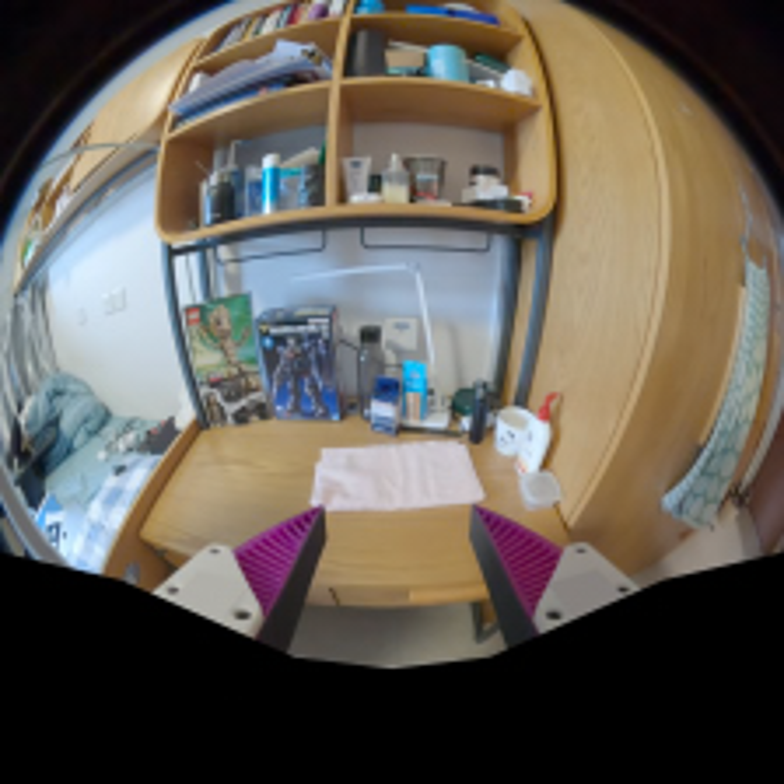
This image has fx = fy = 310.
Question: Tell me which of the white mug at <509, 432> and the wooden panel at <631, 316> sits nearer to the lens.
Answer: I'd say the wooden panel.

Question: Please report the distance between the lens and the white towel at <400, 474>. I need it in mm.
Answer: Close to 656 millimeters.

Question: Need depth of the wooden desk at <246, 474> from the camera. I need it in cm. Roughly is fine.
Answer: Around 65 centimeters.

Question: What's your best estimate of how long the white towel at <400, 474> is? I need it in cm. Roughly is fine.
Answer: It's 36 centimeters long.

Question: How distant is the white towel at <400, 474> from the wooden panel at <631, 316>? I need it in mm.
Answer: They're about 546 millimeters apart.

